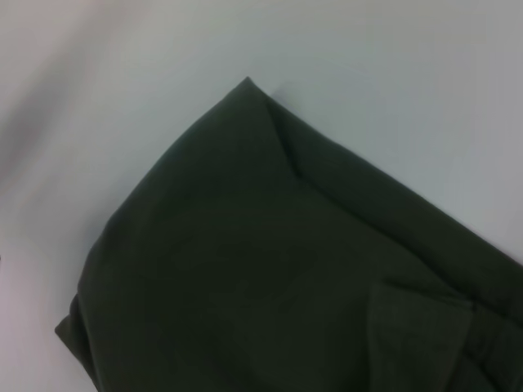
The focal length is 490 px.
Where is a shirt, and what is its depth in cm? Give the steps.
Position in the image: (278, 269)
Endpoints: (101, 235), (476, 235)
Span in pixels = 476 - 101 = 375 px
Actual span: about 24.9 cm
Distance from the camera = focal length * actual span / span in pixels = 490 * 24.9 / 375 = 32.5 cm
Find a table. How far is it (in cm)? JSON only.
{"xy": [392, 89], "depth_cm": 34.4}
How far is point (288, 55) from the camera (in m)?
0.381
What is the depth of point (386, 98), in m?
0.344
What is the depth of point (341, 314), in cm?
29.8
